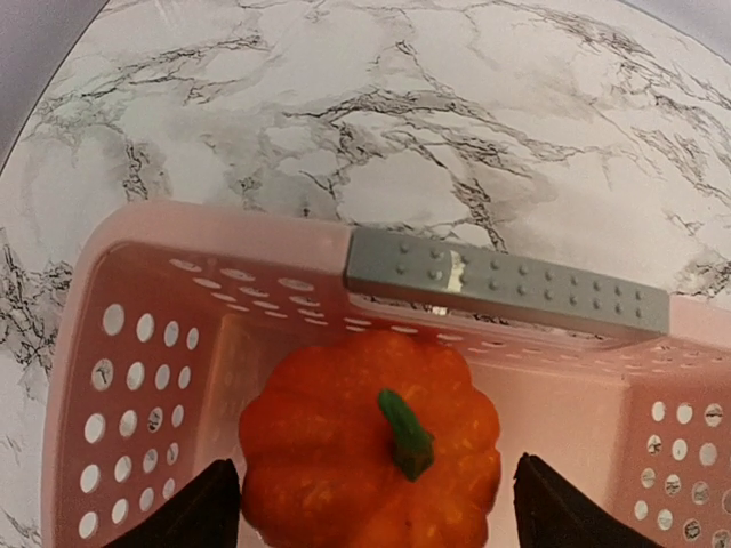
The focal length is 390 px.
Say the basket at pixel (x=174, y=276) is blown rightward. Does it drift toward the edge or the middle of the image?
the middle

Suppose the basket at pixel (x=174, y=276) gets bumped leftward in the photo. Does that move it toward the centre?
no

